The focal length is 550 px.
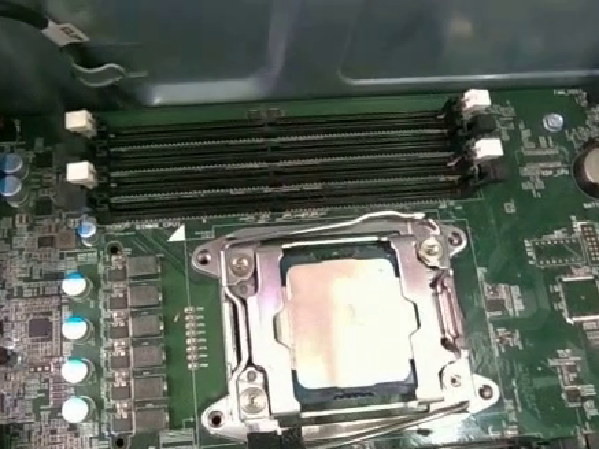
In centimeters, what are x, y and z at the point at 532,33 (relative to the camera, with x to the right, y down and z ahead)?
(8.3, -6.8, 20.5)

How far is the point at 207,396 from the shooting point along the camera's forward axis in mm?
180

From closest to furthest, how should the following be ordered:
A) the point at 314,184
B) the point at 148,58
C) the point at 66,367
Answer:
the point at 66,367
the point at 148,58
the point at 314,184

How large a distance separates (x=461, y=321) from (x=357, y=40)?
0.10 m

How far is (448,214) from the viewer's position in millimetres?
215

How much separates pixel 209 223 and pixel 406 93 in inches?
3.86

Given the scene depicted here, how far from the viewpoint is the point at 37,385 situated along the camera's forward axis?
0.17m

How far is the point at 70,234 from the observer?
7.36 inches

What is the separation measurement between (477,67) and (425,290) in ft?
0.30

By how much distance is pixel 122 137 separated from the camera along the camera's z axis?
198 mm

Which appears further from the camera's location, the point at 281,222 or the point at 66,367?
the point at 281,222

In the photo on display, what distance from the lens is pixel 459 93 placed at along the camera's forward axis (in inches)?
9.23

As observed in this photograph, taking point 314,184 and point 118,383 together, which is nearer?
point 118,383

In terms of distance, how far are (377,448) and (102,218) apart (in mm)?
123

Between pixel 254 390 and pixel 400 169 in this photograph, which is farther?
pixel 400 169

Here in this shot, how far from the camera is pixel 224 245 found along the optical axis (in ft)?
0.63

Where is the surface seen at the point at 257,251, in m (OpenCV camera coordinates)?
(-0.015, 0.010, 0.192)

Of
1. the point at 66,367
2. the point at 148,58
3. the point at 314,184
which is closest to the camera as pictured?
the point at 66,367

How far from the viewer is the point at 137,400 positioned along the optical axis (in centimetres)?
17.1

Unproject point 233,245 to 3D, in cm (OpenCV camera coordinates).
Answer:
(-2.4, 0.8, 19.5)

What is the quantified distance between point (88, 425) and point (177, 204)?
0.08 m

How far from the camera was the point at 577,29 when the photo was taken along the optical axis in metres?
0.21

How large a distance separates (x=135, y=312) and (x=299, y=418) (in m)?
0.07
